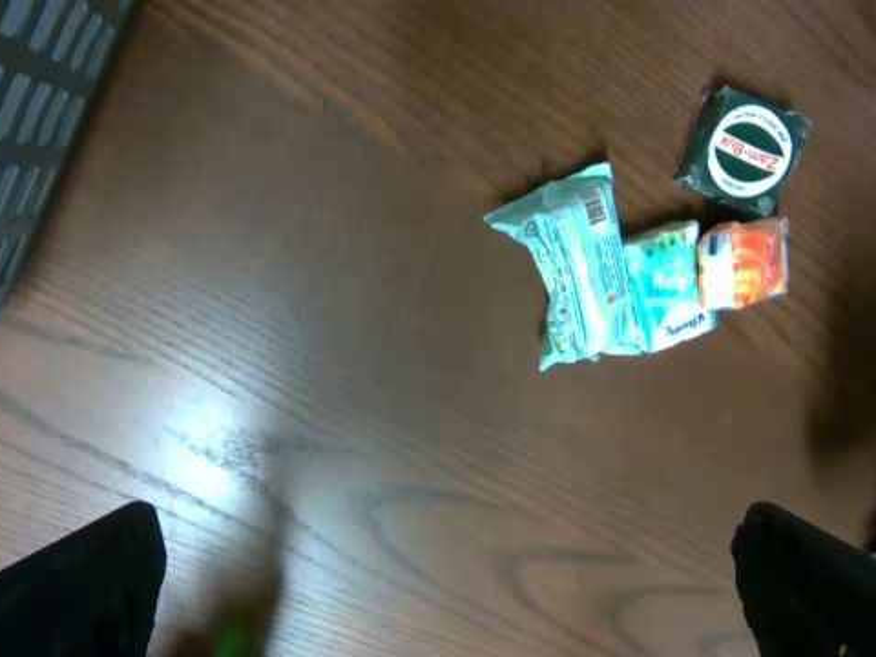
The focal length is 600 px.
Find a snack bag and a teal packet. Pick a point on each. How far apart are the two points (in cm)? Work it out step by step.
Snack bag: pixel (741, 247), depth ≈ 35.6 cm
Teal packet: pixel (563, 219), depth ≈ 34.5 cm
Offset across the image ≈ 11.1 cm
Depth offset = 35.6 − 34.5 = 1.1 cm
Total distance = √(offset across the image² + depth offset²) = √(11.1² + 1.1²) = 11.2 cm
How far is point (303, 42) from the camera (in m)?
0.334
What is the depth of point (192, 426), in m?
0.364
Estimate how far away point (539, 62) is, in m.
0.360
